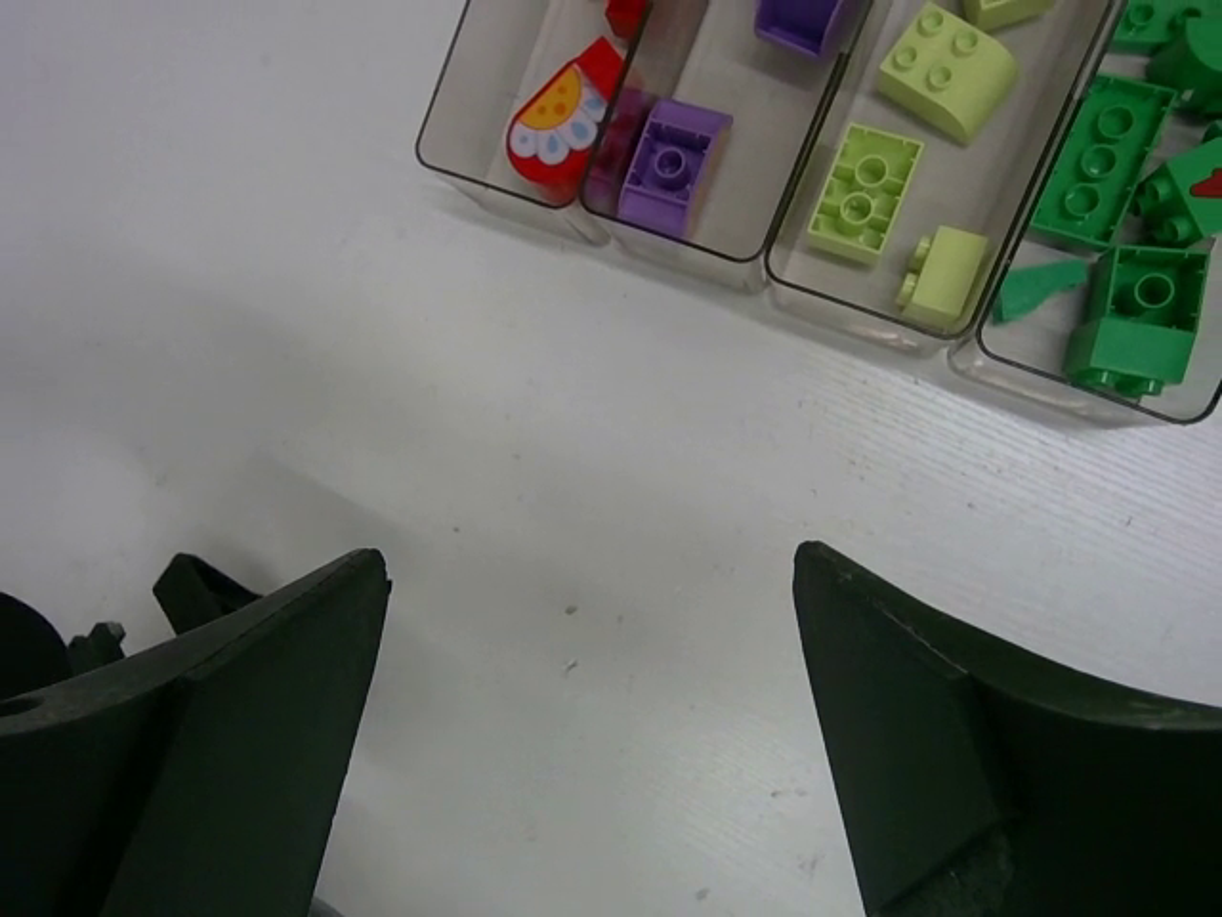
If the green lego brick at (867,182) stays put, which way does the small red lego at (554,128) go to reach it, right or left?
1) left 2) right
2) right
which way does the purple lego at (676,151) need to move to get to the green lego brick at (867,182)? left or right?
1) right 2) left
1) right
Estimate the width of the green lego brick at (867,182): is it above 2 cm?
1) No 2) Yes
2) Yes
